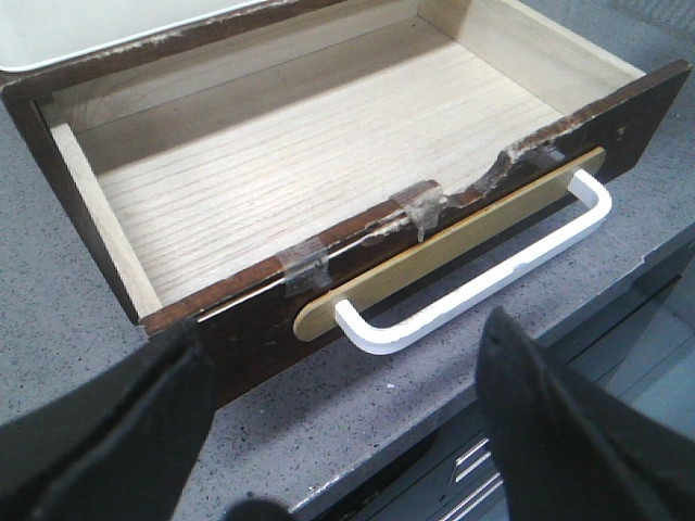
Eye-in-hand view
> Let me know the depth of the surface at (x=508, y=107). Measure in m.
0.393
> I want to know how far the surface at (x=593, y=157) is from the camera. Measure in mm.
294
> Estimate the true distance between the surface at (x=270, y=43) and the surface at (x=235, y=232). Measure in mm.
171
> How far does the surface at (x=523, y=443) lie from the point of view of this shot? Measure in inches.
3.6
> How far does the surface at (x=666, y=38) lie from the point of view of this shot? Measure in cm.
66.3
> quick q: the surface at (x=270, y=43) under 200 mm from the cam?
no
